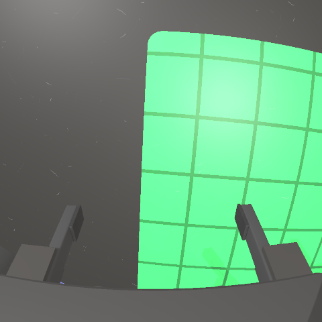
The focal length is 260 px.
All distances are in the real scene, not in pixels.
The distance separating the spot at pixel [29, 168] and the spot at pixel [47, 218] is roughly six centimetres.
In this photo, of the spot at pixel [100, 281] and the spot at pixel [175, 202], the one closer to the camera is the spot at pixel [175, 202].
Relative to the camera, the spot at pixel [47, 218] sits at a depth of twenty-six centimetres.
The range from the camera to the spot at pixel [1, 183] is twenty-six centimetres.
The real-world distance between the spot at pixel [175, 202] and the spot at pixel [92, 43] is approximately seventeen centimetres.
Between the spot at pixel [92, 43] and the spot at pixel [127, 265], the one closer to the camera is the spot at pixel [92, 43].
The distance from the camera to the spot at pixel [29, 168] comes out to twenty-five centimetres.
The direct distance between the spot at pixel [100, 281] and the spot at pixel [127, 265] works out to five centimetres.
